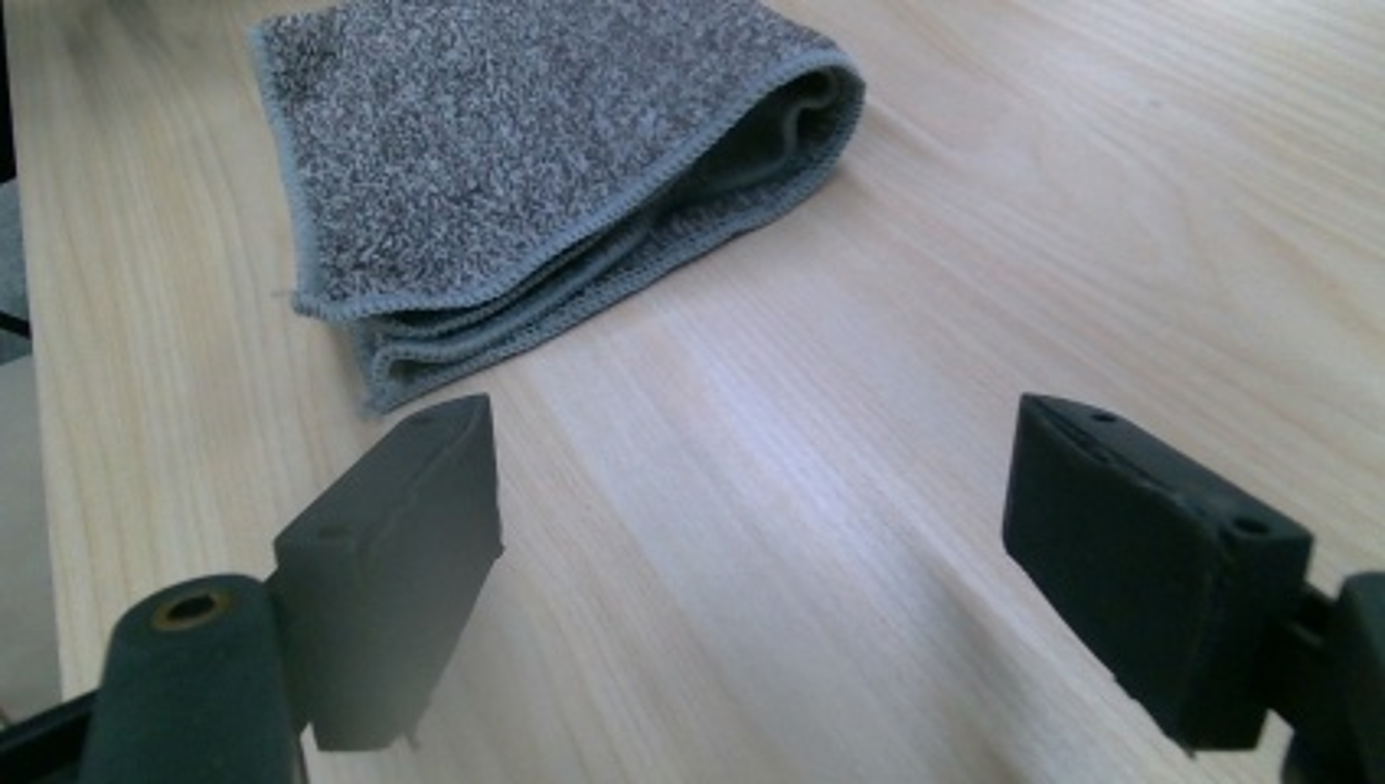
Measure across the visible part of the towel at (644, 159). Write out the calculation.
Physical span ≈ 13.9 cm
Endpoints: (293, 218), (854, 124)
Span in pixels = √((854 - 293)² + (218 - 124)²) = 569 px
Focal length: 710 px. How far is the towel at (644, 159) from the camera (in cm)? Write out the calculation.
Depth = focal length · physical span / span in pixels = 710 · 13.9 / 569 = 17.3 cm
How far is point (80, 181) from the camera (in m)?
0.237
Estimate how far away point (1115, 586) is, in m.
0.074
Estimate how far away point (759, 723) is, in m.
0.117
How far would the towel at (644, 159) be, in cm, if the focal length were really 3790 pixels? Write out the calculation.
Depth = focal length · physical span / span in pixels = 3790 · 13.9 / 569 = 92.6 cm
